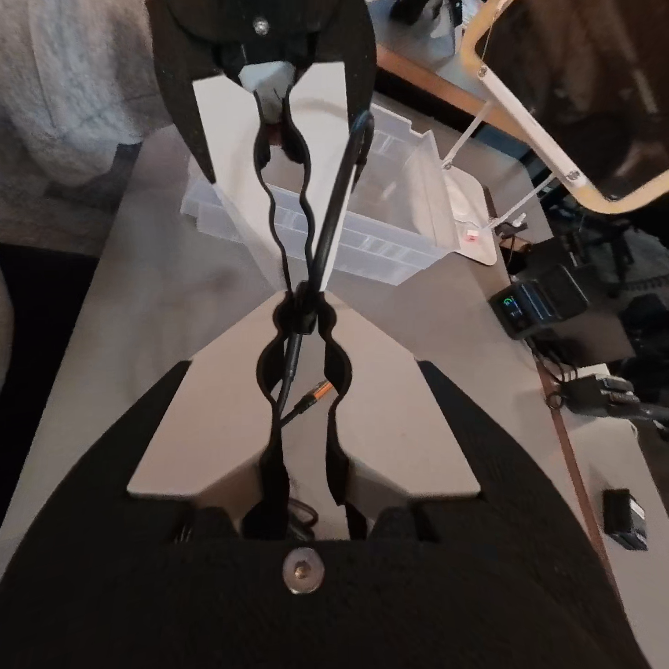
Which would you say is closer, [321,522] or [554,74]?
[321,522]

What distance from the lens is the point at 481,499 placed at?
0.218 ft

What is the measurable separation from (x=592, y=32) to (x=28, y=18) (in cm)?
57.3

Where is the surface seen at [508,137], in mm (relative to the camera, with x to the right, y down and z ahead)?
(444, -513, 945)

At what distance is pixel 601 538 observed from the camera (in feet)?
1.51

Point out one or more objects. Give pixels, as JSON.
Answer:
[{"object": "clear plastic bin", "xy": [387, 236]}, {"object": "USB-C cable", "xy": [289, 369]}]

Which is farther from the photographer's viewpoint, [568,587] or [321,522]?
[321,522]

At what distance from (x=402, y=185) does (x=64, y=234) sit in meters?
1.03

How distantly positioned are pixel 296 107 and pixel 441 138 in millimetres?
696

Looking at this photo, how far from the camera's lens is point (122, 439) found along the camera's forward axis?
0.07 meters

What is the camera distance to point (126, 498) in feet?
0.20

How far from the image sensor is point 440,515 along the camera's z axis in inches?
2.49

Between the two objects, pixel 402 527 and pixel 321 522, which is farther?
pixel 321 522

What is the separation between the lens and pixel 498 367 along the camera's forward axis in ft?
1.67

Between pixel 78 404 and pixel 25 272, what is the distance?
0.21 metres

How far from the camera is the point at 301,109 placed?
0.15 m

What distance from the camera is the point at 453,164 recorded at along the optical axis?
27.73 inches

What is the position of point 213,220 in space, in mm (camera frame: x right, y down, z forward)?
(-128, -119, 358)
